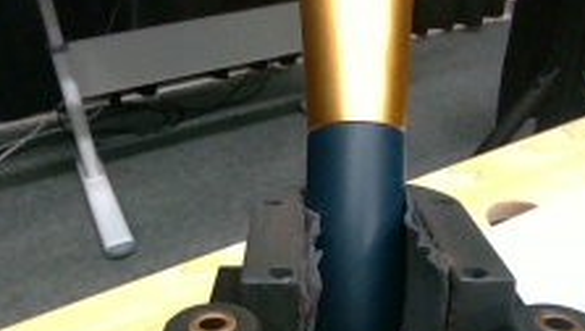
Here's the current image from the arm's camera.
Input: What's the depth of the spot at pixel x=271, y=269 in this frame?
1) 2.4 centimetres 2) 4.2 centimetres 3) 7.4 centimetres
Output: 3
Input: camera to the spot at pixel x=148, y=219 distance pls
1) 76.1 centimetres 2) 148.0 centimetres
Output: 2
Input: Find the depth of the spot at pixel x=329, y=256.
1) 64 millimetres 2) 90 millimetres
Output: 2
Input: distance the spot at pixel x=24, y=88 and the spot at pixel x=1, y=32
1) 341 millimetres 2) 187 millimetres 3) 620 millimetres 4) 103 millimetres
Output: 2
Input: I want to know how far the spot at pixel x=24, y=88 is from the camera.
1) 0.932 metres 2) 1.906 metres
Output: 2
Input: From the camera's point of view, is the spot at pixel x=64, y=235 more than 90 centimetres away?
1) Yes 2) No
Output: 1
